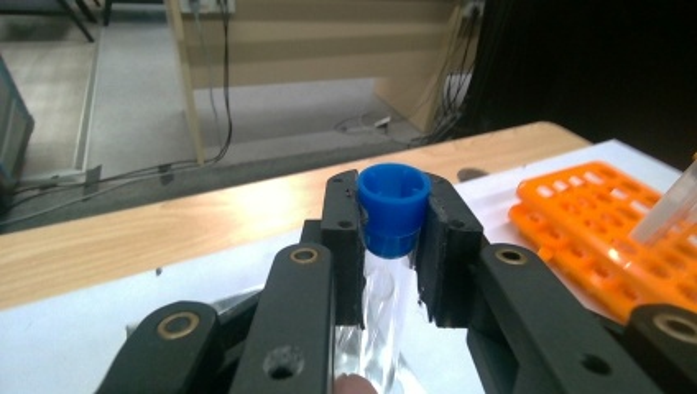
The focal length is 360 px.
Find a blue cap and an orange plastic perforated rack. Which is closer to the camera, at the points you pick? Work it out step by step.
Blue cap: pixel (393, 184), depth ≈ 11.1 cm
Orange plastic perforated rack: pixel (579, 210), depth ≈ 28.5 cm
Comparison: 11.1 < 28.5
Answer: blue cap
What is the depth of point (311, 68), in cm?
147.7
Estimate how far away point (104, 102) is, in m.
1.895
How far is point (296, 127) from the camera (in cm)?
185.8
